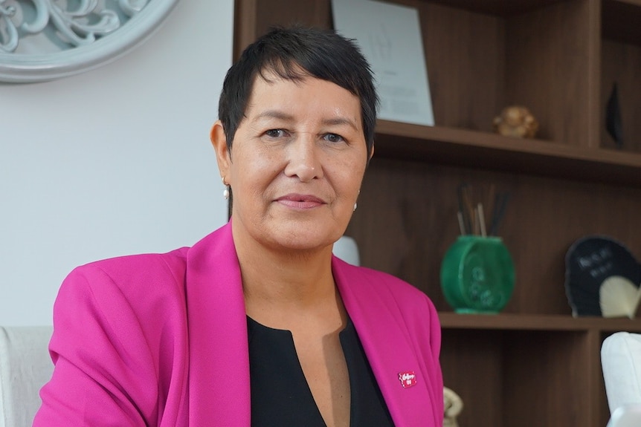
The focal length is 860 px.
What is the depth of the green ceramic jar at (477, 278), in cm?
245.5
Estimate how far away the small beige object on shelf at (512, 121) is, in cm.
252.1
